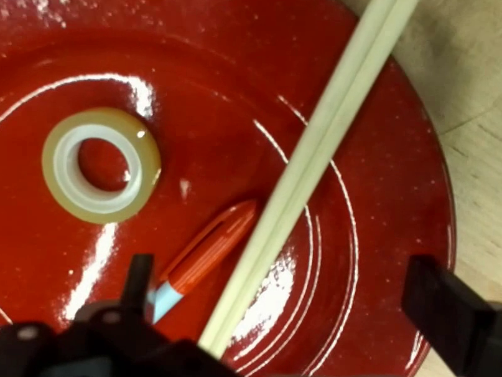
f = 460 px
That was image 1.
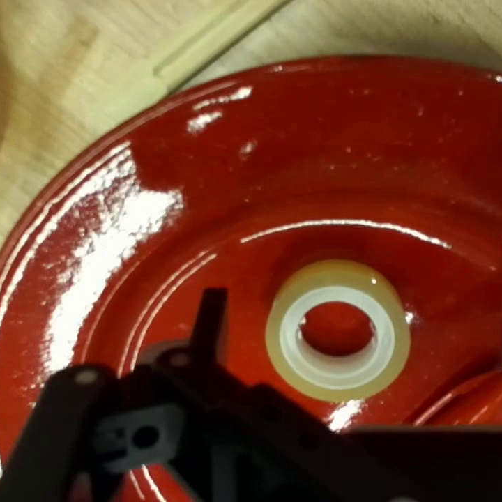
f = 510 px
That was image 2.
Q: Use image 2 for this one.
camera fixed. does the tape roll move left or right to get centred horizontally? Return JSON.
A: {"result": "left"}
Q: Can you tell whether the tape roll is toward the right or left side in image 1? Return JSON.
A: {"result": "left"}
